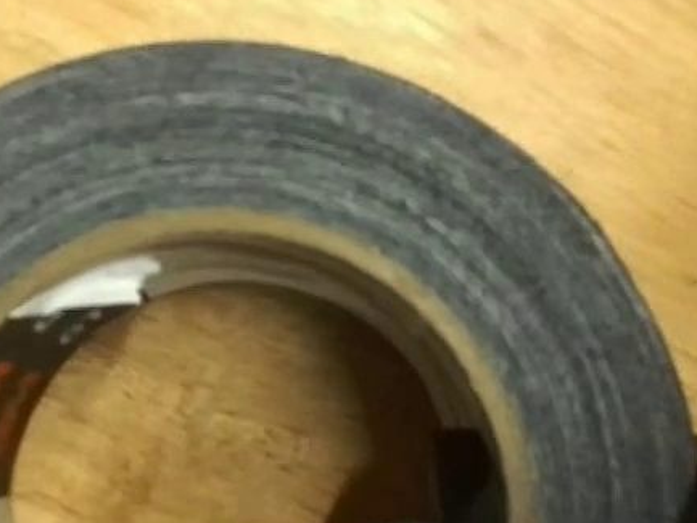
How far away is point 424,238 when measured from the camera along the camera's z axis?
0.157 m

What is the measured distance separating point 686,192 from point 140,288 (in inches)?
4.31

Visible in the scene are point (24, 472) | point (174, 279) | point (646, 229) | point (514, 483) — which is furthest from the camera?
point (646, 229)

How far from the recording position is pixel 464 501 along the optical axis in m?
0.143

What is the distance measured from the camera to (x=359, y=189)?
6.20 inches

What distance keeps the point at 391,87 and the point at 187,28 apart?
69 mm

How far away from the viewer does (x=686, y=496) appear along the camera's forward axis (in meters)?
0.153

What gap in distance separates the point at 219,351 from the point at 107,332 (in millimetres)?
20

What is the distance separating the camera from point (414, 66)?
0.727 ft

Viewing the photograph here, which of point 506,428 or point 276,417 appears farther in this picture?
point 276,417

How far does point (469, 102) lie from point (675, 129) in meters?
0.040

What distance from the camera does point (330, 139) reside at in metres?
0.159

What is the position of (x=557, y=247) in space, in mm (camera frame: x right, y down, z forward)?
(28, -2, 157)

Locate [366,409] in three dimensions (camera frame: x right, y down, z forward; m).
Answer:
(0.003, 0.026, 0.209)

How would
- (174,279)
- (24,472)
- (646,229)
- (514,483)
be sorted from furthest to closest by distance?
(646,229)
(24,472)
(174,279)
(514,483)

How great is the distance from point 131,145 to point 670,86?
0.115 m

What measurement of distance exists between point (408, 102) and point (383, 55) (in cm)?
6.3

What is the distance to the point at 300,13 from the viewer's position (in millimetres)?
220

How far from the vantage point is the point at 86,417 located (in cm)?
20.3

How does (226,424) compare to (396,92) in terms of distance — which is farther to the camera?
(226,424)

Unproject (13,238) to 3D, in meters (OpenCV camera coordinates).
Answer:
(-0.044, -0.003, 0.155)

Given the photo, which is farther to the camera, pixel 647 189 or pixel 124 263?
pixel 647 189

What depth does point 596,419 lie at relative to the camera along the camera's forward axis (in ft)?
0.504
